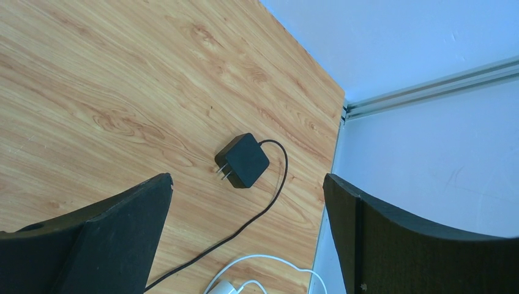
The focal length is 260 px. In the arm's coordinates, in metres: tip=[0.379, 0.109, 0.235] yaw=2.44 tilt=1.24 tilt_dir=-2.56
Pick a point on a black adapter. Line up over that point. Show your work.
Black adapter: pixel (242, 162)
Spot straight below the gripper: (135, 198)
Gap right in the picture ~ 0.130 m
Gap up in the picture ~ 0.056 m
Picture right, in the arm's axes = (cos(yaw), sin(yaw)) = (cos(2.44), sin(2.44)) = (-0.764, 0.645)
Picture up, in the arm's axes = (-sin(yaw), cos(yaw)) = (-0.645, -0.764)
Move = gap right * picture right + gap up * picture up = 0.130 * (-0.764, 0.645) + 0.056 * (-0.645, -0.764) = (-0.135, 0.041) m
Goal = tip + move = (0.379, 0.109) + (-0.135, 0.041) = (0.244, 0.150) m
Distance to move = sqrt((-0.135)**2 + 0.041**2) = 0.141 m
Lined up already (within 0.02 m)? 0.141 >= 0.02, so no
